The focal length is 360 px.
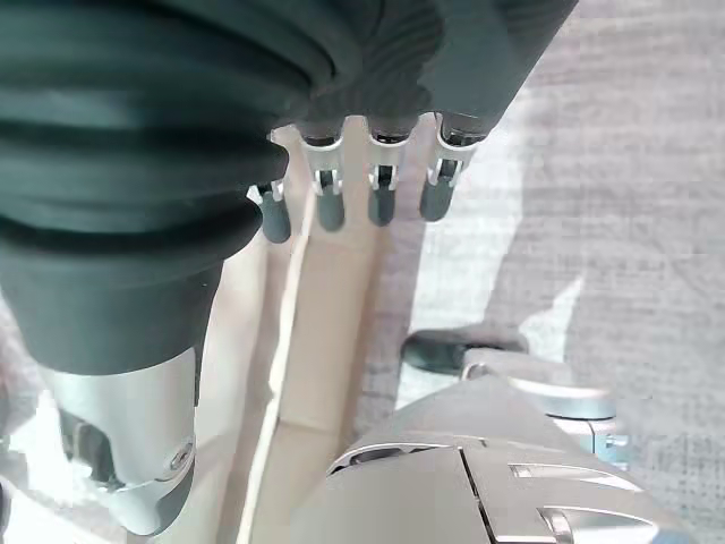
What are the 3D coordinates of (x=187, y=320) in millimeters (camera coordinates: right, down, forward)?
(-31, 6, 71)

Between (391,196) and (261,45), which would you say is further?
(391,196)

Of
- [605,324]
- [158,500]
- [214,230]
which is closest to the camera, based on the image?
[214,230]

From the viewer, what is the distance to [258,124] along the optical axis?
0.198 ft

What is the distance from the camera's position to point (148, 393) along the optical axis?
7.3cm

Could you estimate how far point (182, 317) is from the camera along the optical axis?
0.069 m

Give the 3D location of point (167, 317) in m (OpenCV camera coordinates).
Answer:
(-0.033, 0.005, 0.067)

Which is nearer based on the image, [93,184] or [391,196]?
[93,184]

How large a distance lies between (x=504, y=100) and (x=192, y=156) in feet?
0.283

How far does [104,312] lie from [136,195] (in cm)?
2.3

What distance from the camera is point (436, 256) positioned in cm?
58.8

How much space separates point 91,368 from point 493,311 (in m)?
0.580

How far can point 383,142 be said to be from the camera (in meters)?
0.140

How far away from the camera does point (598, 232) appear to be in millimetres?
551

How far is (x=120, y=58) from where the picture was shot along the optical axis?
42 mm

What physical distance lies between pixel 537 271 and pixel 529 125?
0.244 meters

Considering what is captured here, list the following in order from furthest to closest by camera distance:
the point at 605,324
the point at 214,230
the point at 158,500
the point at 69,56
the point at 605,324 → the point at 158,500 → the point at 214,230 → the point at 69,56

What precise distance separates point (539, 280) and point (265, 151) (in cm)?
59.3

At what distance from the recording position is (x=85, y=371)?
6.6cm

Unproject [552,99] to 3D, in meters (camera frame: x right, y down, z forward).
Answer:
(0.341, -0.313, 0.585)

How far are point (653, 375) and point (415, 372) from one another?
0.338 m

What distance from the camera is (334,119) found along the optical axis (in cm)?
11.0

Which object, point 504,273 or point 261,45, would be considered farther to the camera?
point 504,273
